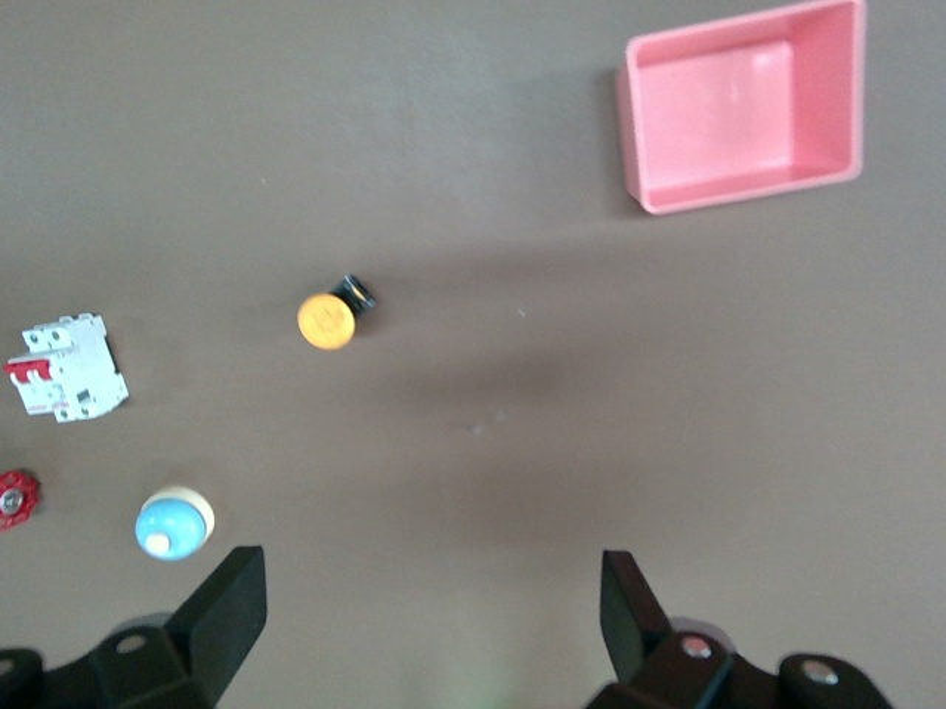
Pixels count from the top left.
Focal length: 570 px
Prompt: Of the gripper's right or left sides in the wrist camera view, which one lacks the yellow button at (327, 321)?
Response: right

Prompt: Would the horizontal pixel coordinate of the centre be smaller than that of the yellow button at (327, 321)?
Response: no

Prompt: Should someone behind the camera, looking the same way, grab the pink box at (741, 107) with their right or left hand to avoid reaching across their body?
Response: right

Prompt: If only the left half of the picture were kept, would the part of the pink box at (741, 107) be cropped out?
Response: yes

